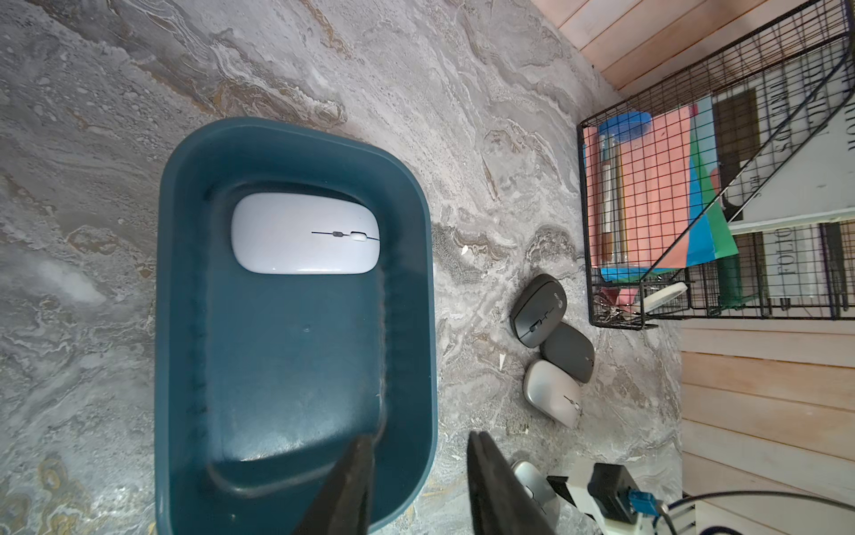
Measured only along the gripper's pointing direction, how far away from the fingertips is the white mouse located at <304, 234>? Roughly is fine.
around 6 inches

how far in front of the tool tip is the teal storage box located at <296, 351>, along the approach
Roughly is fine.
around 5 inches

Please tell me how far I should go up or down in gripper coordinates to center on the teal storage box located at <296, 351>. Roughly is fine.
down by 3 inches

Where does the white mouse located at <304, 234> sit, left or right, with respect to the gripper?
left

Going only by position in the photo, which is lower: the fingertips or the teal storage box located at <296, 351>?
the fingertips

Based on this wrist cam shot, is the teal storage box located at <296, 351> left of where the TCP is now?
yes

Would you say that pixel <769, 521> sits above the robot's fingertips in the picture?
no

